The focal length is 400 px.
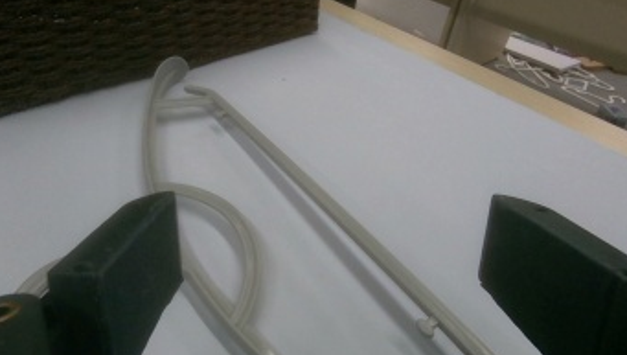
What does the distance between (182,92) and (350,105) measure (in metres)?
0.16

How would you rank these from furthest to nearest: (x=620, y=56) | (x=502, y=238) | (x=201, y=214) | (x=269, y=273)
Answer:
(x=620, y=56) > (x=201, y=214) > (x=269, y=273) > (x=502, y=238)

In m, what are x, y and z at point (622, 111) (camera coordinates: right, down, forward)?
(1.431, -0.306, 1.924)

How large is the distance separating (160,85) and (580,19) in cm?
160.8

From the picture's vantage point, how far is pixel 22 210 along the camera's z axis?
0.25 meters

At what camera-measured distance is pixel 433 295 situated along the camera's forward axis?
228 millimetres

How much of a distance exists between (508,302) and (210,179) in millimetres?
233

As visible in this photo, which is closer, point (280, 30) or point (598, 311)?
point (598, 311)

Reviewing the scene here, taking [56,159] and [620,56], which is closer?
[56,159]

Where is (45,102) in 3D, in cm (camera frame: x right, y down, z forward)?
(-23.3, -6.5, 33.4)

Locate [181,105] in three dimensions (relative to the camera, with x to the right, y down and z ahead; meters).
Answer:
(-0.118, -0.063, 0.350)

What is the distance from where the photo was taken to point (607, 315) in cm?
7.0

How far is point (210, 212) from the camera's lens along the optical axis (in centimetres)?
26.5

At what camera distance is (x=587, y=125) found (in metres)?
0.43

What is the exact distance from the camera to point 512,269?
92 millimetres

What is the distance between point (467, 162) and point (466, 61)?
0.819ft

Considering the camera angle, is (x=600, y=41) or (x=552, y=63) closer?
(x=600, y=41)

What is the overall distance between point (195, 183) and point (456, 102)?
27.3 centimetres

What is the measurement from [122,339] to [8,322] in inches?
0.72

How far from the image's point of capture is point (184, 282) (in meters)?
0.23

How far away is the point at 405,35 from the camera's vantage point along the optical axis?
566 mm

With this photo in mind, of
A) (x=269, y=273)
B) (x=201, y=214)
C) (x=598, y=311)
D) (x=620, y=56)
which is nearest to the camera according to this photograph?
(x=598, y=311)

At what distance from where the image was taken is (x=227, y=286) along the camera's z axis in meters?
0.23
